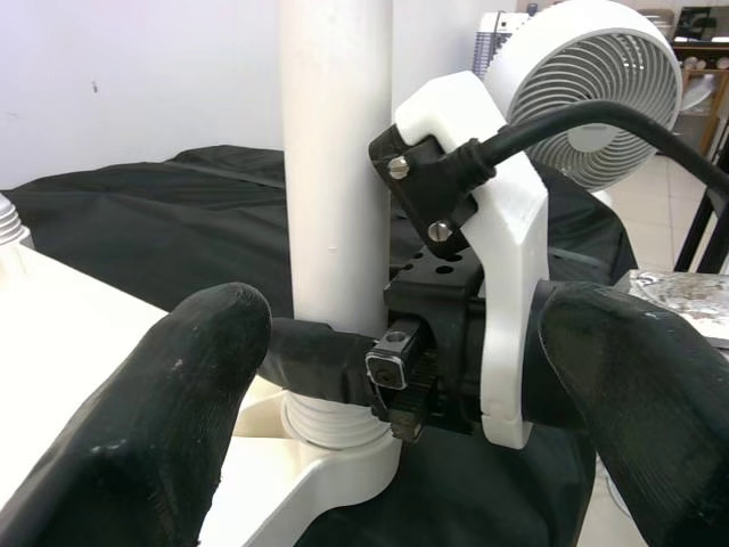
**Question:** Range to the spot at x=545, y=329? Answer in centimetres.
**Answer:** That's 12 centimeters.

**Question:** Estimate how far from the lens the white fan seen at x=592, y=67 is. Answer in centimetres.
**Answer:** About 55 centimeters from the camera.

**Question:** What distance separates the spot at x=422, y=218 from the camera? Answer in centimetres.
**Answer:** Somewhere near 14 centimeters.

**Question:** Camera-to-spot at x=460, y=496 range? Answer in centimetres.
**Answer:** About 21 centimeters.

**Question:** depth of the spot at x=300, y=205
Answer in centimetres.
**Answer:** The spot at x=300, y=205 sits about 17 centimeters away.

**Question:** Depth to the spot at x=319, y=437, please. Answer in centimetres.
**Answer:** It's about 20 centimeters away.

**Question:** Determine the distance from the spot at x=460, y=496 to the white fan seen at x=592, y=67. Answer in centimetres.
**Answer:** 53 centimeters

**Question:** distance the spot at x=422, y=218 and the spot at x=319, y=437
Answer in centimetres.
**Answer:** Close to 11 centimeters.

